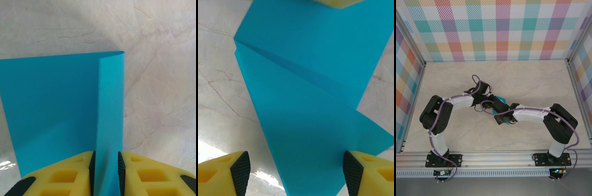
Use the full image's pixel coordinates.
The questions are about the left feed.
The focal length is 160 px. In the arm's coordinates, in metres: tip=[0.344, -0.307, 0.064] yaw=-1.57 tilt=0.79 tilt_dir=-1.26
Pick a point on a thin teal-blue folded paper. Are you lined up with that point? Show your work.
Thin teal-blue folded paper: at (51, 110)
Spot straight below the gripper: (69, 136)
Offset right in the picture: about -0.012 m
Offset up in the picture: about 0.023 m
Picture right, in the arm's axes = (cos(yaw), sin(yaw)) = (cos(-1.57), sin(-1.57)) = (0.001, -1.000)
Picture up, in the arm's axes = (-sin(yaw), cos(yaw)) = (1.000, 0.001)
Move = offset right * picture right + offset up * picture up = -0.012 * (0.001, -1.000) + 0.023 * (1.000, 0.001) = (0.023, 0.012) m
Goal = tip + move = (0.344, -0.307) + (0.023, 0.012) = (0.367, -0.295) m
Length of the move = sqrt(0.023^2 + 0.012^2) = 0.026 m
Lined up (within 0.02 m)? 0.026 >= 0.02, so no
